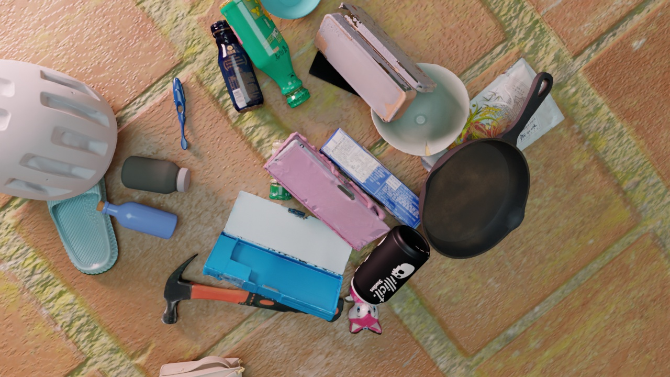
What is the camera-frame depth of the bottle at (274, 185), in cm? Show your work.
Opposite edges: (280, 139), (280, 200)
Physical size parallel to the image plane ~ 11.1 cm
Size in the image = 200 - 139 = 61 px
Focal length ~ 480 px
Distance = focal length * physical size / size in the image = 480 * 11.1 / 61 = 87.3 cm
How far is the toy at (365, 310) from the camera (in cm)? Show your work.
Opposite edges: (351, 285), (358, 332)
Physical size parallel to the image plane ~ 8.9 cm
Size in the image = sqrt((358 - 351)**2 + (332 - 285)**2) = 48 px
Distance = focal length * physical size / size in the image = 480 * 8.9 / 48 = 89.0 cm
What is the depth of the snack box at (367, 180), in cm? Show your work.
Opposite edges: (328, 138), (420, 222)
Physical size parallel to the image plane ~ 22.7 cm
Size in the image = sqrt((420 - 328)**2 + (222 - 138)**2) = 125 px
Distance = focal length * physical size / size in the image = 480 * 22.7 / 125 = 87.2 cm
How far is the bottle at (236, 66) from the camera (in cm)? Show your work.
Opposite edges: (219, 20), (251, 109)
Physical size parallel to the image plane ~ 16.8 cm
Size in the image = sqrt((251 - 219)**2 + (109 - 20)**2) = 95 px
Distance = focal length * physical size / size in the image = 480 * 16.8 / 95 = 84.9 cm
